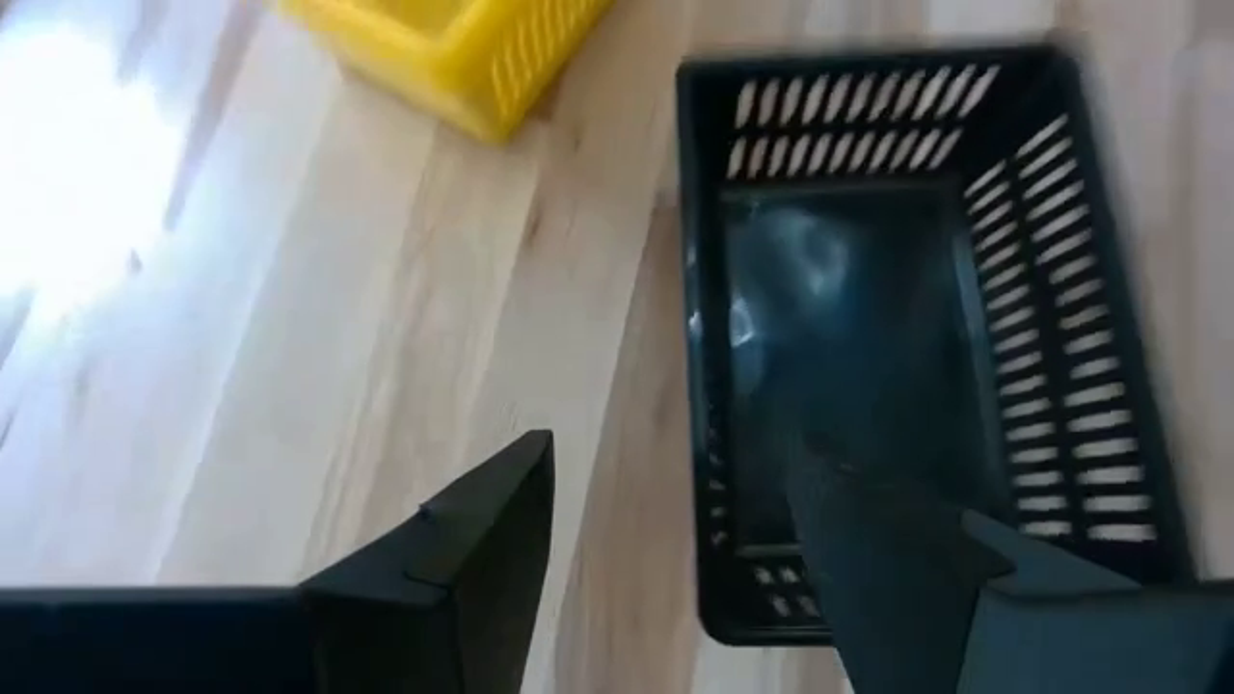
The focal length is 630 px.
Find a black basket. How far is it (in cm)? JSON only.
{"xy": [914, 334], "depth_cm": 21.0}
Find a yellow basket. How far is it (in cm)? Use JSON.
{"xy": [469, 54], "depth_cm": 18.7}
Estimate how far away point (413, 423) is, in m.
0.217
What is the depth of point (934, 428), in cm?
20.2
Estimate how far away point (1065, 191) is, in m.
0.174
